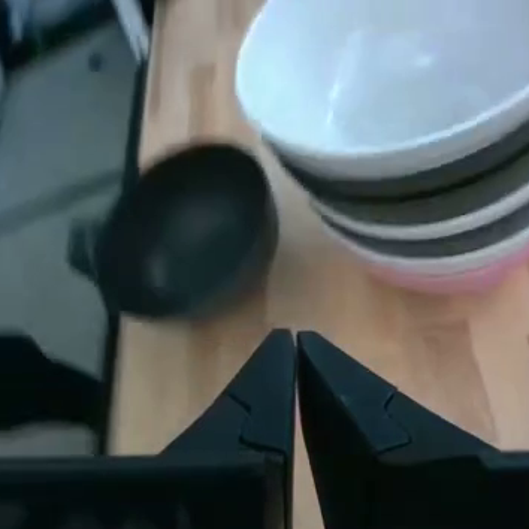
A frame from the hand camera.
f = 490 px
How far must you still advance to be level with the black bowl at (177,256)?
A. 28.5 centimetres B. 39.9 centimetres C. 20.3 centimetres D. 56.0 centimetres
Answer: A
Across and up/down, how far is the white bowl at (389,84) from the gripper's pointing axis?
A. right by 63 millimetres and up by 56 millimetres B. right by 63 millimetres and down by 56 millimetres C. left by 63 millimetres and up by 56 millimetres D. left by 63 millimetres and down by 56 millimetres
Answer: A
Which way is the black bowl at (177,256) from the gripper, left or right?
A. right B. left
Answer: B
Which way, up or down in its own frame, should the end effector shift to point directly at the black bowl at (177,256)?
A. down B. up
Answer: A
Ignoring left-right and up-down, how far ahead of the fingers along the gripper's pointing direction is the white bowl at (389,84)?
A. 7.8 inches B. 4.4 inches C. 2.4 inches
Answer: A
